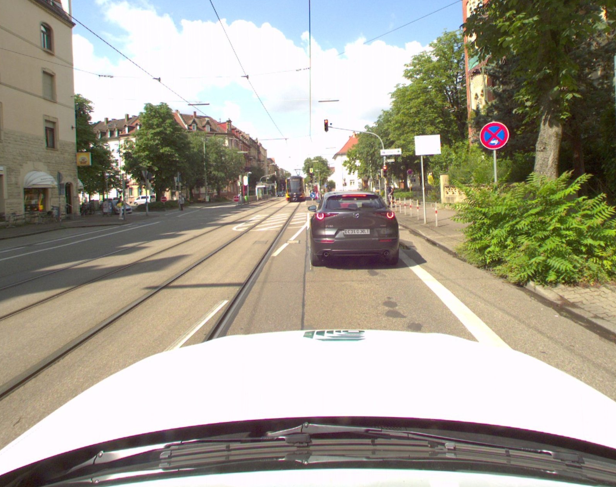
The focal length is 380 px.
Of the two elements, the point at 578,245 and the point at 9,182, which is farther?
the point at 9,182

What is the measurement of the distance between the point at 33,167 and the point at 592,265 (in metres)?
30.6

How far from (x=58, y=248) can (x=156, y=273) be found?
27.6 ft

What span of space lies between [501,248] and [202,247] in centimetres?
792

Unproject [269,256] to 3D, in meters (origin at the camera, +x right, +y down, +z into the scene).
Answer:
(-0.87, 0.26, 8.93)

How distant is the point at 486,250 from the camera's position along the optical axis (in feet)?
22.8

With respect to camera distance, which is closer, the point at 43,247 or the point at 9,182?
the point at 43,247

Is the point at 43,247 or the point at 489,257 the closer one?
the point at 489,257

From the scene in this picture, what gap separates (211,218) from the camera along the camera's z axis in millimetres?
25416

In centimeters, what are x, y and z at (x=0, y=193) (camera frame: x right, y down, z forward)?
(-1823, -307, 2332)

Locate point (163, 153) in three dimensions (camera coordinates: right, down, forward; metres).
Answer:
(-17.24, -10.78, 45.28)

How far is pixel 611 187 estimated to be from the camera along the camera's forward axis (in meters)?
8.59

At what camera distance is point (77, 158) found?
2986cm

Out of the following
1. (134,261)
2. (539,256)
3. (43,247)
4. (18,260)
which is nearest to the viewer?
(539,256)

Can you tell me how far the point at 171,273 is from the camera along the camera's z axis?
7.69 meters

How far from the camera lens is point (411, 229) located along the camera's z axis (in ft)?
47.9

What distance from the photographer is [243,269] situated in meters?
7.54

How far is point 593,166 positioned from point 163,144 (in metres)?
44.6

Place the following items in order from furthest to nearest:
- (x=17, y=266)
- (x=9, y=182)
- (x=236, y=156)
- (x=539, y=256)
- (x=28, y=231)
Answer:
1. (x=236, y=156)
2. (x=9, y=182)
3. (x=28, y=231)
4. (x=17, y=266)
5. (x=539, y=256)

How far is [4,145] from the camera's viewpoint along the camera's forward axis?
2320 centimetres

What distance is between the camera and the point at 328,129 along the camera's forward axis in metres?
25.8

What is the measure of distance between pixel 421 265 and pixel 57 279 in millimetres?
7204

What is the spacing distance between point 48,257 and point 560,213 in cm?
1288
